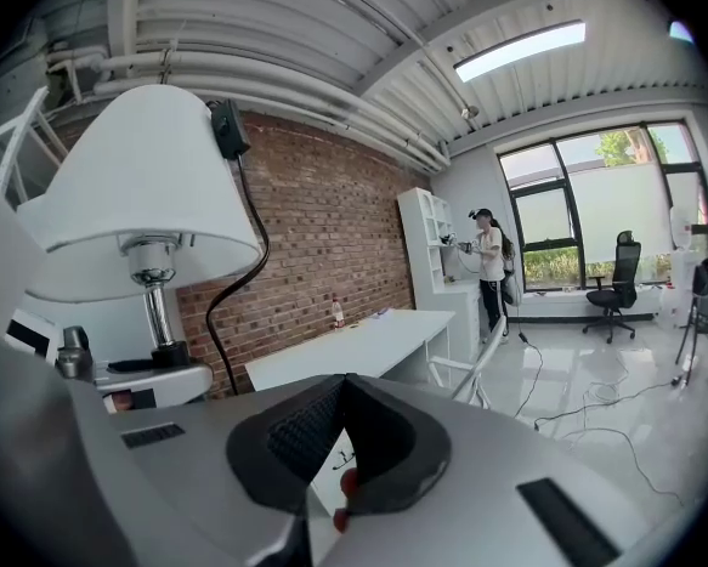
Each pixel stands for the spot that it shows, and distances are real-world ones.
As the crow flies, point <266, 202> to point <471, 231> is 2.7 m.
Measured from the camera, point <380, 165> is 1.9 m away.
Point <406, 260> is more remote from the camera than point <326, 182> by 0.6 m.
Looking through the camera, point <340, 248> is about 1.5 m away.
